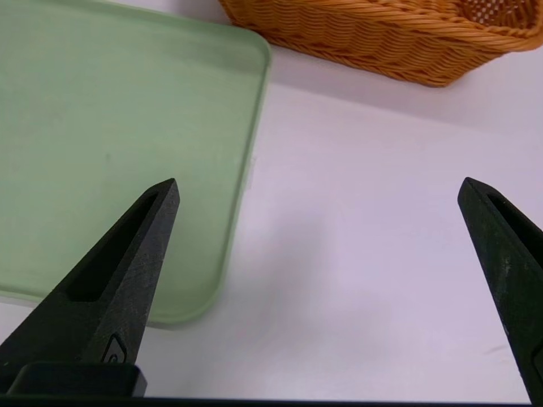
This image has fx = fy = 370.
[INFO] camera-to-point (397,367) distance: 241 mm
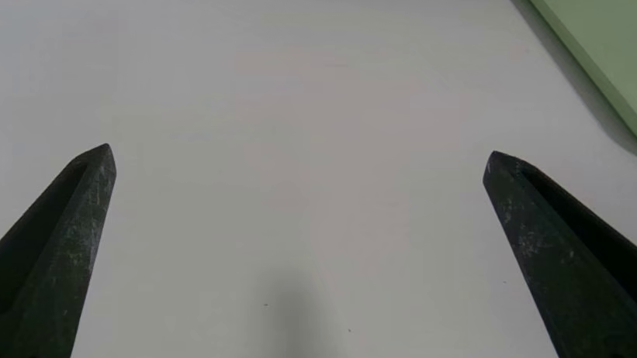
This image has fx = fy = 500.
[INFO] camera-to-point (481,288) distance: 209 mm
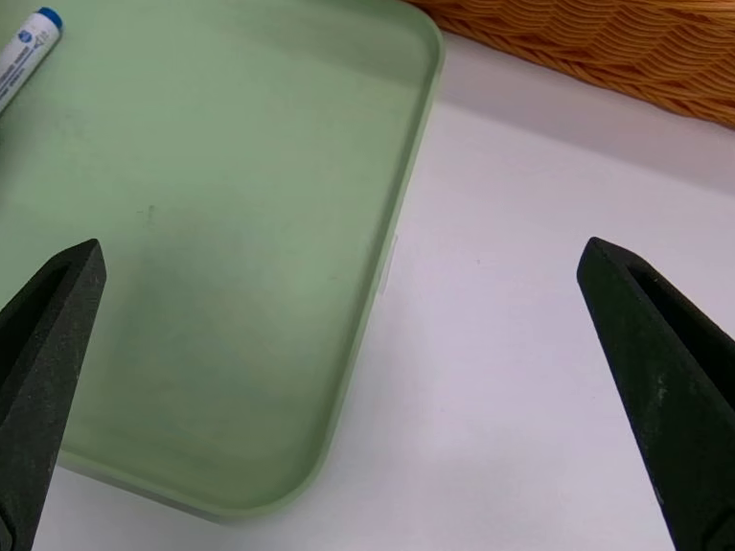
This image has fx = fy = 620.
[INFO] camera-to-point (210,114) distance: 307 mm
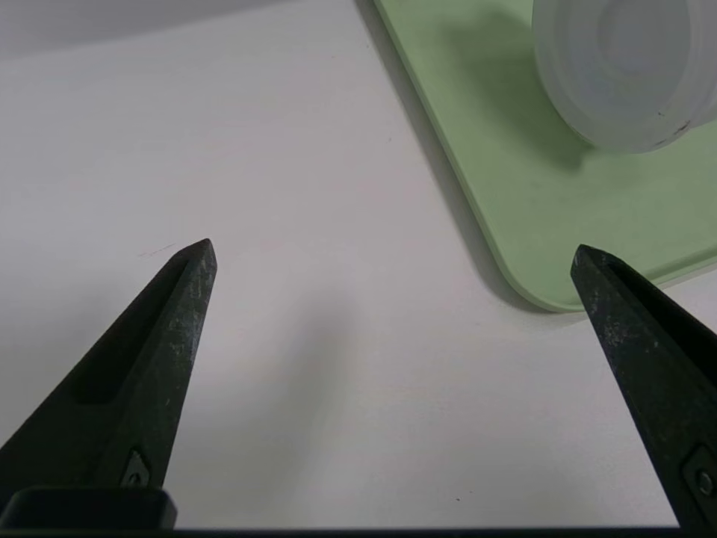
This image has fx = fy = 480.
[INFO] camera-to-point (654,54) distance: 204 mm
